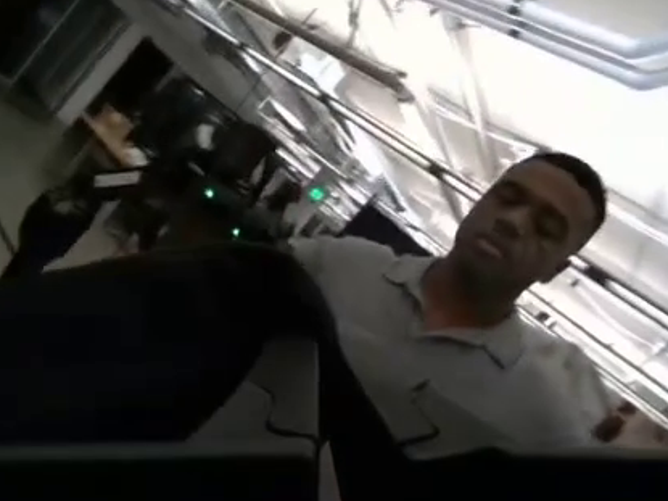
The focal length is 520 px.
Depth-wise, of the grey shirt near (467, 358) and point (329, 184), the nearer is the grey shirt near (467, 358).
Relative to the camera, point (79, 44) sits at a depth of 4.7 m.
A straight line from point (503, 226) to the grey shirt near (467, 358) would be 0.2 m long.
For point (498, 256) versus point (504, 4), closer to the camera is point (498, 256).
